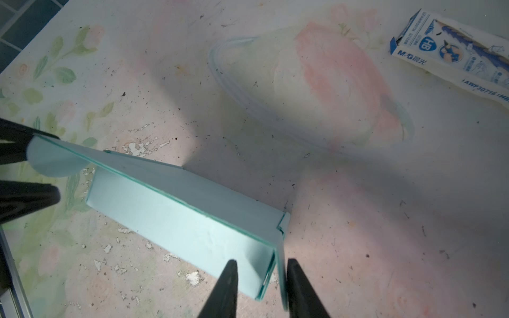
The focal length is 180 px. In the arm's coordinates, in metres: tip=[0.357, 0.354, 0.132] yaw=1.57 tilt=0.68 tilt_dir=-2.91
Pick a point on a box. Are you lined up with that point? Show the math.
Box: at (176, 217)
Spot straight below the gripper: (260, 261)
Error right in the picture ≈ -0.058 m
Error up in the picture ≈ 0.023 m
Picture right, in the arm's axes = (cos(yaw), sin(yaw)) = (cos(1.57), sin(1.57)) = (0.001, 1.000)
Picture up, in the arm's axes = (-sin(yaw), cos(yaw)) = (-1.000, 0.001)
Move = error right × picture right + error up × picture up = -0.058 × (0.001, 1.000) + 0.023 × (-1.000, 0.001) = (-0.023, -0.058) m
Goal = tip + move = (0.357, 0.354) + (-0.023, -0.058) = (0.334, 0.296) m
Distance to move = √((-0.023)² + (-0.058)²) = 0.062 m
Lined up (within 0.02 m)? 0.062 ≥ 0.02, so no
